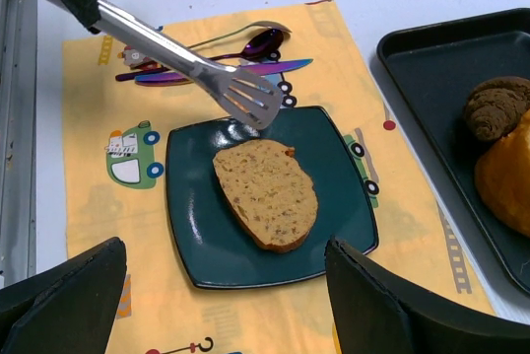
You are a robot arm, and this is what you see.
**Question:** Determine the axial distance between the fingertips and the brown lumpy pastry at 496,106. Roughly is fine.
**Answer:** 23 cm.

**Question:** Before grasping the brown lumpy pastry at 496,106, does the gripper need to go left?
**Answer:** No.

